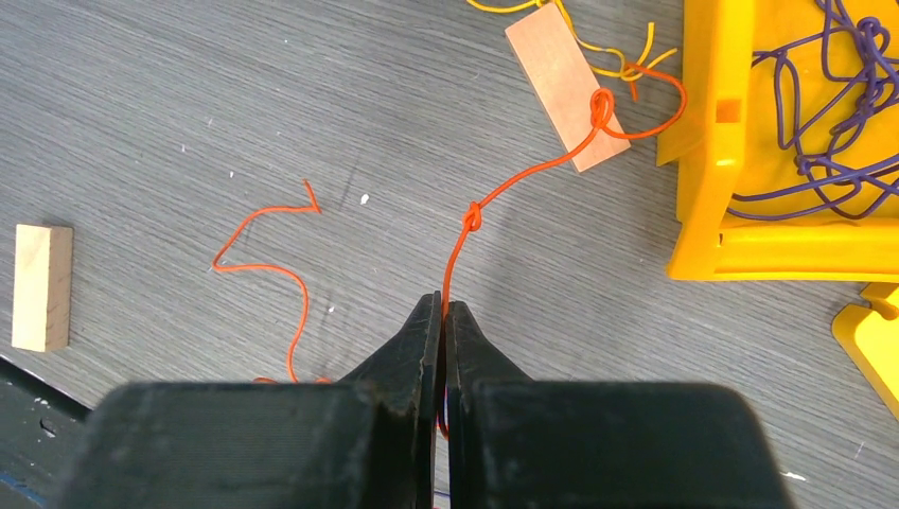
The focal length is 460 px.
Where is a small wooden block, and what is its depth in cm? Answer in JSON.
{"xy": [41, 288], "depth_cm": 26.9}
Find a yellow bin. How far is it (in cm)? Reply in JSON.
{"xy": [818, 246], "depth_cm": 16.3}
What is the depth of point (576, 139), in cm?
20.7
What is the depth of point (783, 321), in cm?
20.5
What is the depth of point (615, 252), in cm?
21.8
